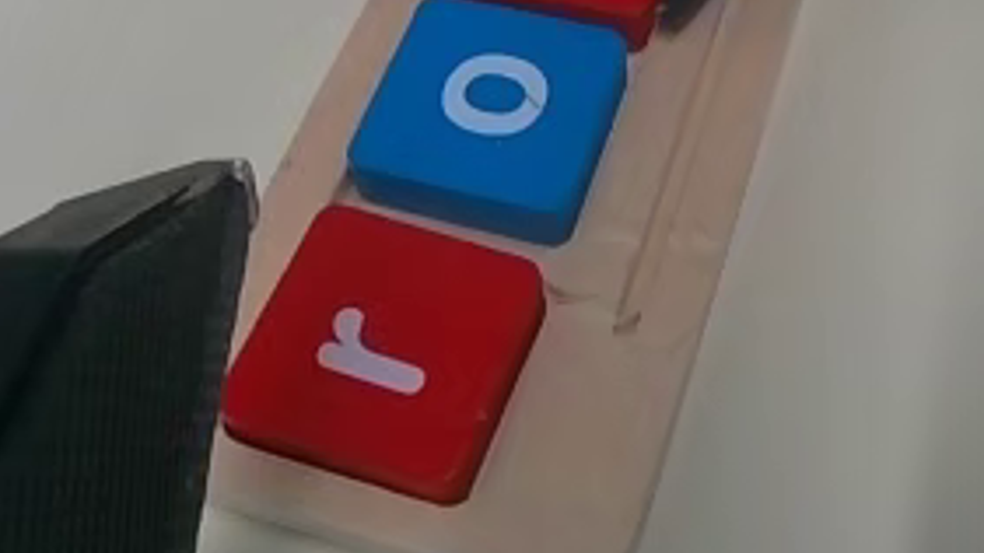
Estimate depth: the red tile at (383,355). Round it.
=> 7 inches from the camera.
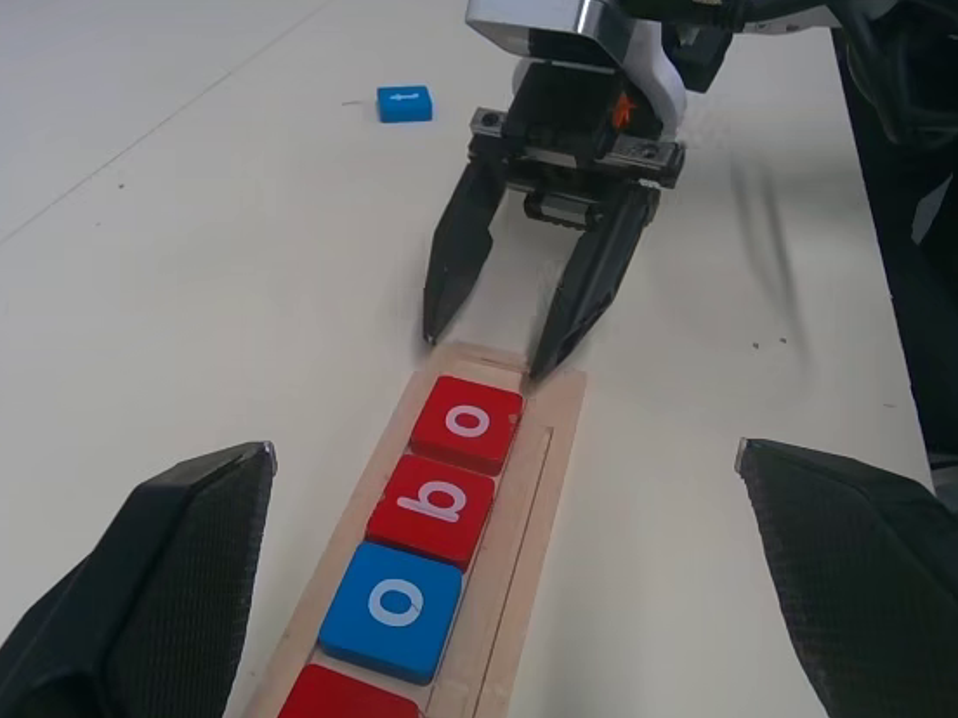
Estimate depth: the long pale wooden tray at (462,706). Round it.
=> 7 inches from the camera.
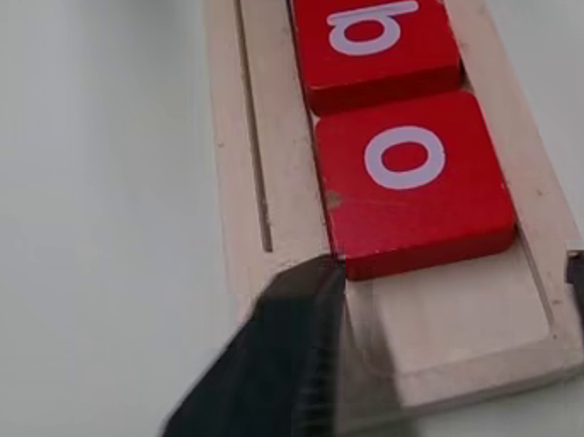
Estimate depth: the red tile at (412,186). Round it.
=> 5 inches from the camera.
